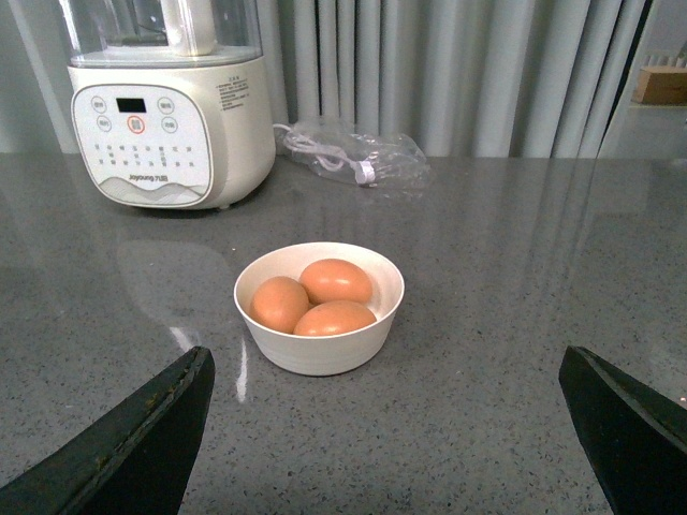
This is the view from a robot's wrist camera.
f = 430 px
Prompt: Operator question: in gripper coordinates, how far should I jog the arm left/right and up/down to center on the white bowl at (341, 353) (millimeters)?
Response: Left by 10 mm / down by 115 mm

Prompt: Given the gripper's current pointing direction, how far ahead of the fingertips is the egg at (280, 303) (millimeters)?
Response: 166 mm

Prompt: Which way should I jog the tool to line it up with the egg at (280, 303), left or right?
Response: Left

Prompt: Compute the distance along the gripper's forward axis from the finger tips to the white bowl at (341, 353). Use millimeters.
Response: 129 mm

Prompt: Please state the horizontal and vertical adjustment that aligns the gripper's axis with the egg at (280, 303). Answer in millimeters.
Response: Left by 52 mm / down by 102 mm

